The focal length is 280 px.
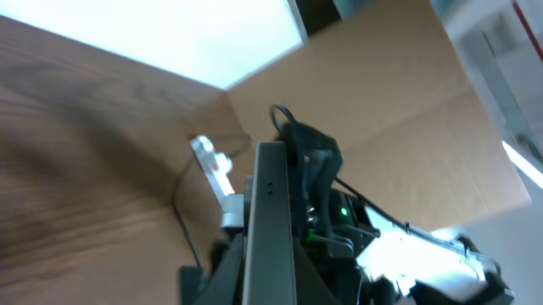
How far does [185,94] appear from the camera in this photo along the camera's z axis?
0.787 metres

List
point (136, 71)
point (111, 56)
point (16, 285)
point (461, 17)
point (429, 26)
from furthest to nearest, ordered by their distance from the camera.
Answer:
1. point (461, 17)
2. point (429, 26)
3. point (136, 71)
4. point (111, 56)
5. point (16, 285)

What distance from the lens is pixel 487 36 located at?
263.9 centimetres

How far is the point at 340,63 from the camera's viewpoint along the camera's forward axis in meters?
0.942

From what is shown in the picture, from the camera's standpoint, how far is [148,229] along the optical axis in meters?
0.442

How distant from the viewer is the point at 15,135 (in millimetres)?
323

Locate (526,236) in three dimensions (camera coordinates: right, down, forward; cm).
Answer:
(247.6, 82.3, 267.0)

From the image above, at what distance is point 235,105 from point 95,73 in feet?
2.135

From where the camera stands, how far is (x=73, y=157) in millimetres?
379

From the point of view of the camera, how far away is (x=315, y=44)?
37.87 inches

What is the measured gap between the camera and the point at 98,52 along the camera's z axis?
1.720 feet

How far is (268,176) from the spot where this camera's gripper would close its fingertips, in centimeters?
2.5

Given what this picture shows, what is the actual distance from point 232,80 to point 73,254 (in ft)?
2.810

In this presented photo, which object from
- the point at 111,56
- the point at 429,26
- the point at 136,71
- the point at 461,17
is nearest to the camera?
the point at 111,56

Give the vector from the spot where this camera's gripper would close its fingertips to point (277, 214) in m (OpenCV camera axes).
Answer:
(0.002, -0.015, -0.012)

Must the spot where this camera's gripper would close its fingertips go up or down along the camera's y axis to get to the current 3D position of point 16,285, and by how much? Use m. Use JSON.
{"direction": "down", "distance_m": 0.095}

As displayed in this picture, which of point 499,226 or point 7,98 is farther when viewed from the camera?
point 499,226

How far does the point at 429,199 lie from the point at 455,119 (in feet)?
0.906

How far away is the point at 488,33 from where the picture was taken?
2630 millimetres

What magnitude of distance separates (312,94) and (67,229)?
81.8cm

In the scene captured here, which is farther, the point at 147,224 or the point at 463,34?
the point at 463,34

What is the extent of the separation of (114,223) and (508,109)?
3.590m

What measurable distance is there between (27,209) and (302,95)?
2.737ft

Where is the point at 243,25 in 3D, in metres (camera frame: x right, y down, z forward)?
(-0.080, -0.333, 0.719)

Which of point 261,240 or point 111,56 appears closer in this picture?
point 261,240

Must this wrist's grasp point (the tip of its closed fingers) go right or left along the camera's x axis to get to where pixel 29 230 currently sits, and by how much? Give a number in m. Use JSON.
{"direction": "left", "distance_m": 0.262}

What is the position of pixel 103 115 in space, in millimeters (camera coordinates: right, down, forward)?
(-289, -64, 466)
